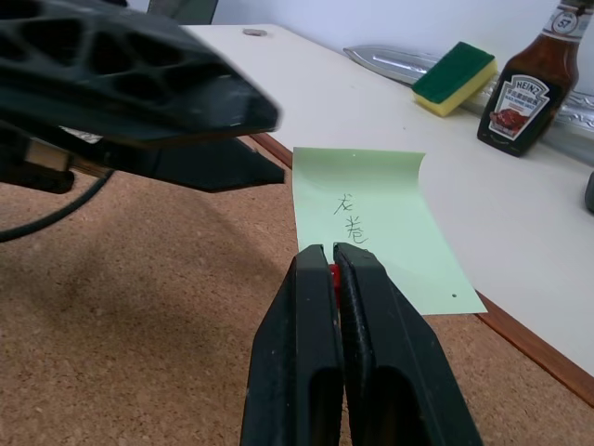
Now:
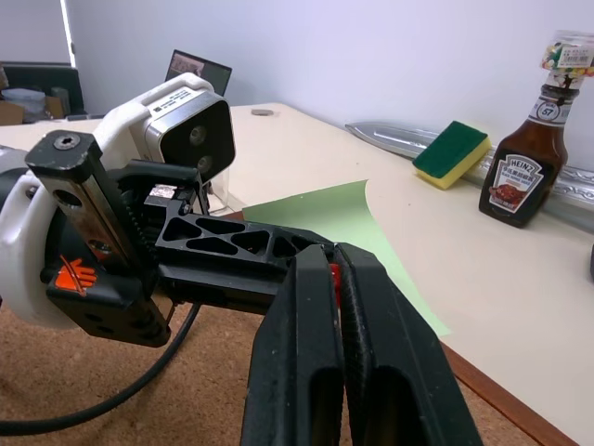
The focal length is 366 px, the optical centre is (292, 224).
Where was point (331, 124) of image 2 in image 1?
[328, 47]
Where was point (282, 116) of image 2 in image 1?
[276, 38]
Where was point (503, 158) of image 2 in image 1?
[508, 79]
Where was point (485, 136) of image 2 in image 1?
[492, 58]
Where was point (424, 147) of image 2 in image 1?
[425, 72]
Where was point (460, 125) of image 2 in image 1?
[466, 47]
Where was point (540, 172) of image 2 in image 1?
[547, 94]
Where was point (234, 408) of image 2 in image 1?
[201, 300]
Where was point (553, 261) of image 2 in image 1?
[548, 188]
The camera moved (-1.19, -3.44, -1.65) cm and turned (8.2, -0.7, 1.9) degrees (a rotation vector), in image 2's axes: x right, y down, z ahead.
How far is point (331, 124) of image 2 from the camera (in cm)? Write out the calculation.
Same point in image 1: (328, 47)
Lens distortion: small
Corrected for the turn = (328, 47) rotated by (-8.2, 0.7, -1.9) degrees = (326, 107)
Shift in y = 107 - 124 = -17 px
Pixels from centre = 107 - 224 = -117 px
Depth = (focal length × move down - pixels from centre × move ahead) / shift = (366 × (-3.44) - (-117) × (-1.65)) / (-17) = (-1259.04 - 193.05) / (-17) = -1452.09 / (-17) = 85.4 cm
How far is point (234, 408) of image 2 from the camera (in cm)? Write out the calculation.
Same point in image 1: (201, 300)
Lens distortion: small
Corrected for the turn = (201, 300) rotated by (-8.2, 0.7, -1.9) degrees = (206, 359)
Shift in y = 359 - 408 = -49 px
Pixels from centre = 359 - 224 = 135 px
Depth = (focal length × move down - pixels from centre × move ahead) / shift = (366 × (-3.44) - 135 × (-1.65)) / (-49) = (-1259.04 - (-222.75)) / (-49) = -1036.29 / (-49) = 21.1 cm
